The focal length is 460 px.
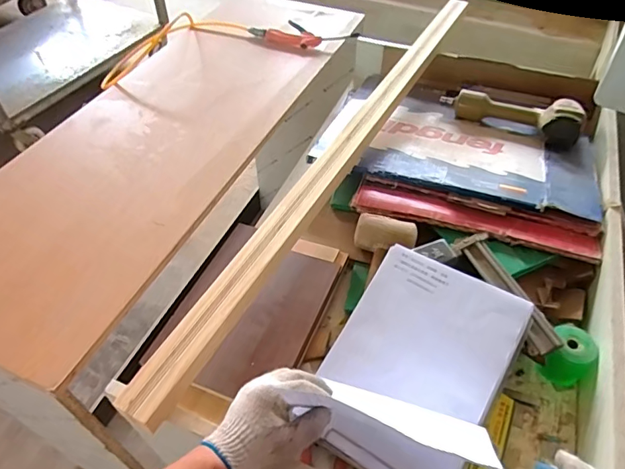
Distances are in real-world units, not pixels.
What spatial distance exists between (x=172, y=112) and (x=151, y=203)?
0.887ft

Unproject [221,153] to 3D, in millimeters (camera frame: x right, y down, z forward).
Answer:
(-172, -153, 874)

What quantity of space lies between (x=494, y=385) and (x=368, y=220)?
31.4 cm

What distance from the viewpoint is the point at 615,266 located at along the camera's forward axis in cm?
68.6

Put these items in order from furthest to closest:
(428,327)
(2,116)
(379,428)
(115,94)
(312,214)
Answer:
(2,116)
(115,94)
(312,214)
(428,327)
(379,428)

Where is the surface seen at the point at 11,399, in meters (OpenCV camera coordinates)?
(-0.619, 0.339, 0.951)

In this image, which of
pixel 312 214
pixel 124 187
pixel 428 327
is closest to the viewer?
pixel 428 327

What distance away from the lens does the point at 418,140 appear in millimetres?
926

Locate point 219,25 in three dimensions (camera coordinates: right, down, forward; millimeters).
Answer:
(-241, -541, 1198)

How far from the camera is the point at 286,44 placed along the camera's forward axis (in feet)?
3.732

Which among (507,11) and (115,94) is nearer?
(115,94)

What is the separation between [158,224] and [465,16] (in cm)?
101.4

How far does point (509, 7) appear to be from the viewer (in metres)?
1.254

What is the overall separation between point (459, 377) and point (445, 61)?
29.76 inches

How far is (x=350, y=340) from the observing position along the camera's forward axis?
2.154 feet

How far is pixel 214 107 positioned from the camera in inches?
38.02

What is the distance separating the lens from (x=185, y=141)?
0.905 metres

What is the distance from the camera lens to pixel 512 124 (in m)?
0.968

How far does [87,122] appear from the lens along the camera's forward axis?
0.940 meters

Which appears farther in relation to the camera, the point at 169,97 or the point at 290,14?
the point at 290,14

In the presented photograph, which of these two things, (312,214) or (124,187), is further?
(124,187)

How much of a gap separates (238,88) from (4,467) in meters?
1.242

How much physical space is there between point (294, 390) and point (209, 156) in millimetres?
520
